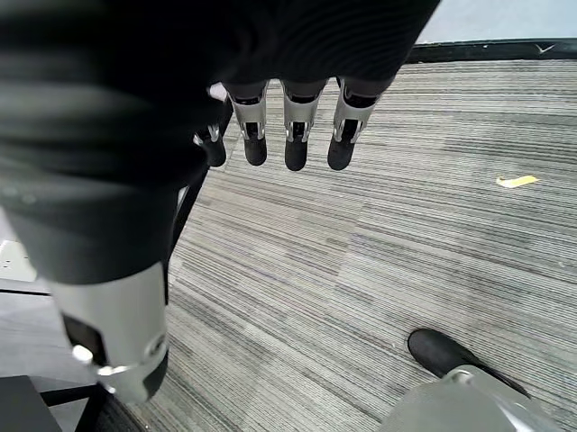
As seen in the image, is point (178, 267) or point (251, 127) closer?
point (251, 127)

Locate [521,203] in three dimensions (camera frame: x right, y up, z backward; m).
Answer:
(0.449, 0.045, -0.508)

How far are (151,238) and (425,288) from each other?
582mm

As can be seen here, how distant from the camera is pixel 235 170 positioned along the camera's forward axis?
85.5 centimetres

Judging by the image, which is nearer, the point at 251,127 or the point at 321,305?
the point at 251,127

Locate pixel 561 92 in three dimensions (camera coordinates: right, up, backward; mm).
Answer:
(539, 256, -515)

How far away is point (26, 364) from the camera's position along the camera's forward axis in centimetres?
65.6

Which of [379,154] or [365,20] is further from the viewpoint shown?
[379,154]

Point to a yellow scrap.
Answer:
(518, 181)

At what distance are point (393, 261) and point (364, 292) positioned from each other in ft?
0.287

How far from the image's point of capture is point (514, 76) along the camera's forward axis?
1.836 ft

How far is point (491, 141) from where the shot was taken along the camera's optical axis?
55.2 cm

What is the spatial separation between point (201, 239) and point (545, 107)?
2.757ft

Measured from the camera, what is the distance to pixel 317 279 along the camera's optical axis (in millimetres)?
638

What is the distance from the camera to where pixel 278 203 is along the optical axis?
74.6 cm

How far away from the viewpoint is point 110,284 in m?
0.062

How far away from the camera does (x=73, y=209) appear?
0.053 meters

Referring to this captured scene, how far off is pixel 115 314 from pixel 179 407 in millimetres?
813
